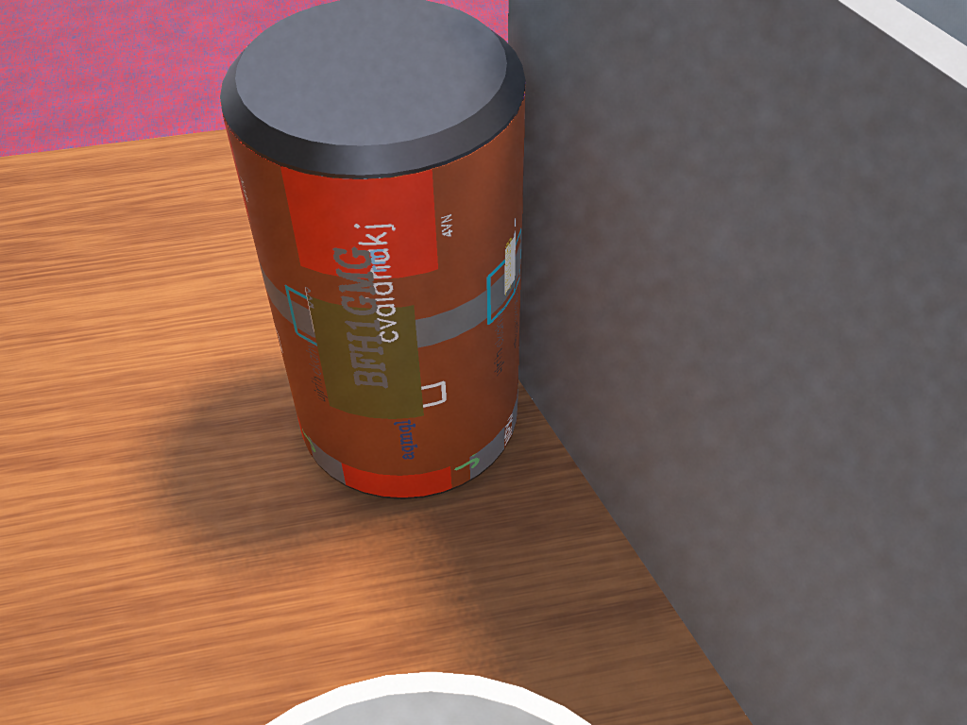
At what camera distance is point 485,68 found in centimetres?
20.8

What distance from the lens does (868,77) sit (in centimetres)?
13.1

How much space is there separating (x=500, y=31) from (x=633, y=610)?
6.457 ft

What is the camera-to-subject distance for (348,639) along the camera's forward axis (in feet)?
0.83

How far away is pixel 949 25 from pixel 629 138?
6.12 inches

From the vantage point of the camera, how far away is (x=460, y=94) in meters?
0.20

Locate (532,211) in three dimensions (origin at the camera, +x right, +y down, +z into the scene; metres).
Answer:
(0.013, -0.039, 0.253)

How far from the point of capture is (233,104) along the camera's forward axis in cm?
20.3

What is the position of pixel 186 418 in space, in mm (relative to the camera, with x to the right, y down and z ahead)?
(-92, 17, 301)

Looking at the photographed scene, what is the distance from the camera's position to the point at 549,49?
0.699 ft

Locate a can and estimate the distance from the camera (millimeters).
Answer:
(388, 233), 202 millimeters

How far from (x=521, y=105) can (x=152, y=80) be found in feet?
6.38

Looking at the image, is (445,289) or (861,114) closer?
(861,114)

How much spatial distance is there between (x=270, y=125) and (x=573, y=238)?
78 mm

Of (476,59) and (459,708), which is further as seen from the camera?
(476,59)

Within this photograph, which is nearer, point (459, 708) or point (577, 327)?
point (459, 708)

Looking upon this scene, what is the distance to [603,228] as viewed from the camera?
0.22m

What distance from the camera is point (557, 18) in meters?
0.20
